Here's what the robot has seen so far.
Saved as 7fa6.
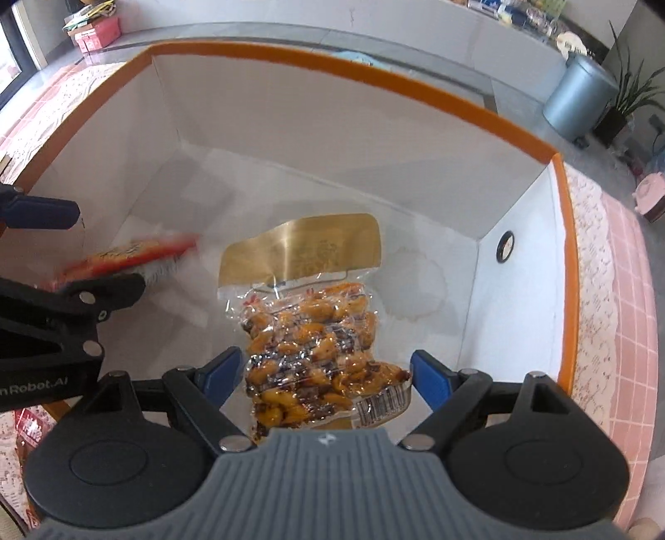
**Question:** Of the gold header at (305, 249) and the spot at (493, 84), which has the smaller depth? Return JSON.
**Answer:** {"result": "gold header at (305, 249)"}

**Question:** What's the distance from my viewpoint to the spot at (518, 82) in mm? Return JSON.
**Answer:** {"result_mm": 1038}

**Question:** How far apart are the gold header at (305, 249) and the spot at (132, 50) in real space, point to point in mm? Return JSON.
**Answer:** {"result_mm": 1870}

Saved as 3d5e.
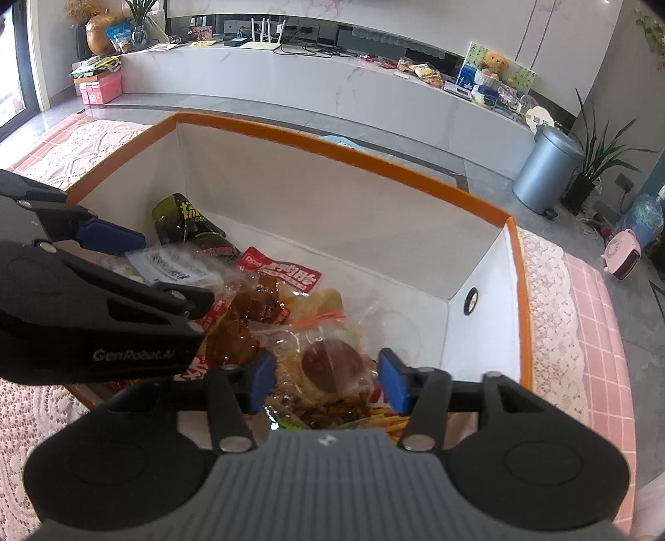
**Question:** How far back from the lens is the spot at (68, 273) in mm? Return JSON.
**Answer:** {"result_mm": 73}

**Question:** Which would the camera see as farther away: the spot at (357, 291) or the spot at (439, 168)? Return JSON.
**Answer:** {"result": "spot at (439, 168)"}

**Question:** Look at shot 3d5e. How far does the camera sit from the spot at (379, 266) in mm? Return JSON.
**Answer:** {"result_mm": 270}

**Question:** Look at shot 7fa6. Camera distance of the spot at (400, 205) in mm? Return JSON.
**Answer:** {"result_mm": 227}

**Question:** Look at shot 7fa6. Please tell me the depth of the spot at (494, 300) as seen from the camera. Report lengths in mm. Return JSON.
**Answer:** {"result_mm": 171}

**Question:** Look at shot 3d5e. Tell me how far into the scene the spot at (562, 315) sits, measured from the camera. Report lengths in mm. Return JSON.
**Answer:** {"result_mm": 306}

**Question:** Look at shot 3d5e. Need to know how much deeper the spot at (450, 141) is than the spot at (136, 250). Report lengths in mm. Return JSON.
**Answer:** {"result_mm": 1191}

